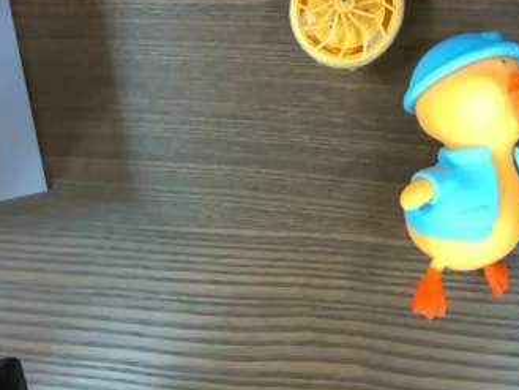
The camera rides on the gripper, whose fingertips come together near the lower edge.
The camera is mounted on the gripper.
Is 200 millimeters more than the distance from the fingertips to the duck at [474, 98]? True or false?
true
